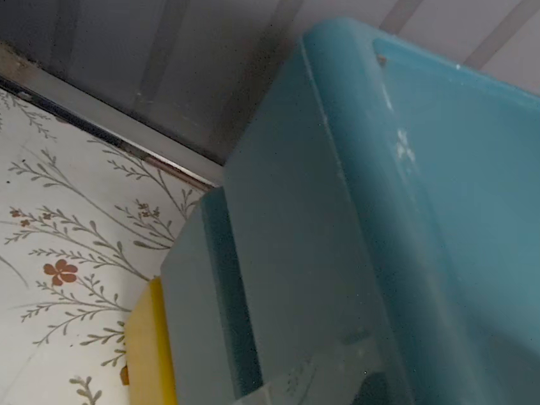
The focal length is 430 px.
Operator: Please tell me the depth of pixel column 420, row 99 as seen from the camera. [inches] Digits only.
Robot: 4.4
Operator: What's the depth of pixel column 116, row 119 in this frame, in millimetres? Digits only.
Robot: 360
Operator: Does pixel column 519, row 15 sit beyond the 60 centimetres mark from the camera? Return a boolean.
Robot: False
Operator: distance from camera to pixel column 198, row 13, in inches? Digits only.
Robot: 11.6
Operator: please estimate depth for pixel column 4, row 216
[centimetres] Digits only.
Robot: 28.2
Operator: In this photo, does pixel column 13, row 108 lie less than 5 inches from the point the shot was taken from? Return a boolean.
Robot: False
